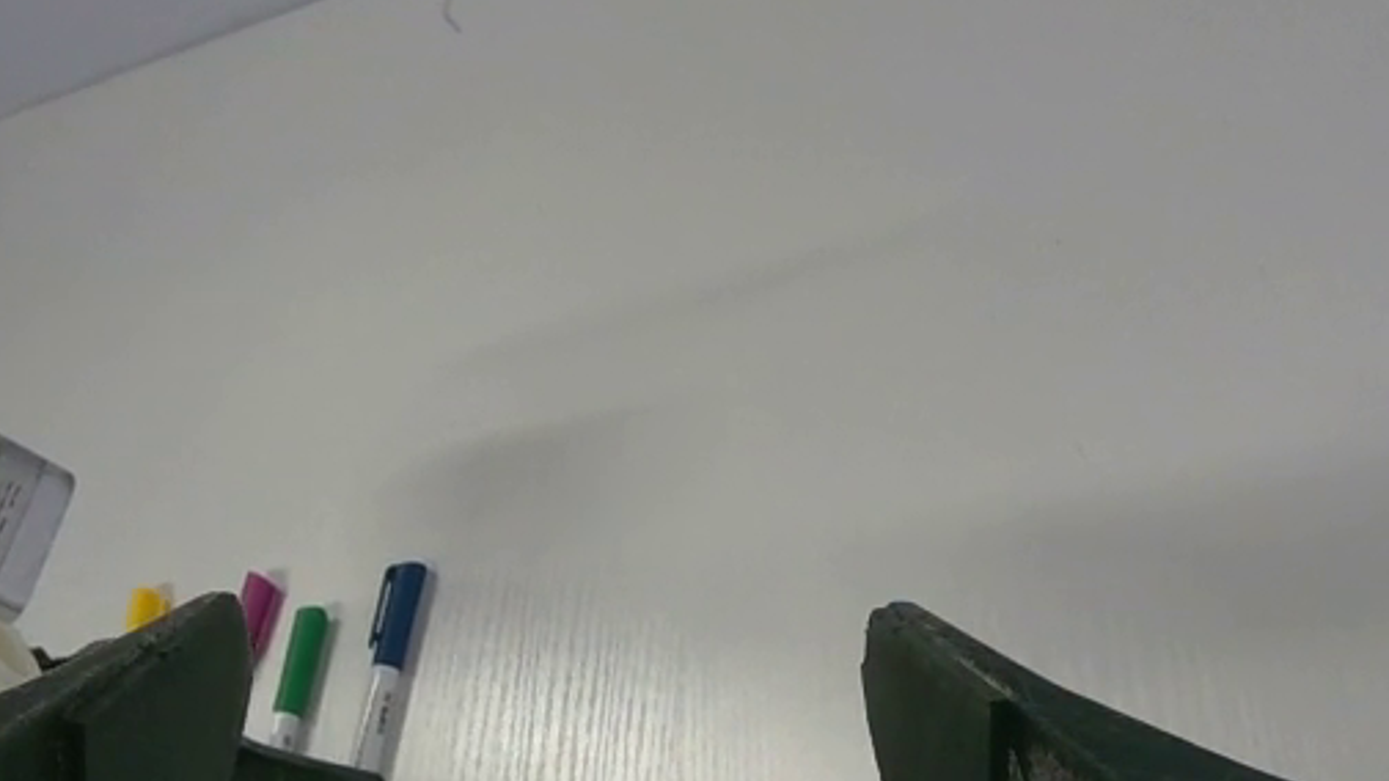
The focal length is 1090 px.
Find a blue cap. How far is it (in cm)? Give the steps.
Pixel: (402, 584)
Edge pixels: (383, 663), (408, 564)
Size in pixels = sqrt((408 - 383)**2 + (663 - 564)**2) = 102 px
Actual size ~ 3.7 cm
Distance from the camera = focal length * actual size / size in pixels = 1090 * 3.7 / 102 = 39.5 cm
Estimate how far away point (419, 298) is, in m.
0.481
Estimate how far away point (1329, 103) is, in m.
0.345
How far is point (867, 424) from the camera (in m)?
0.359
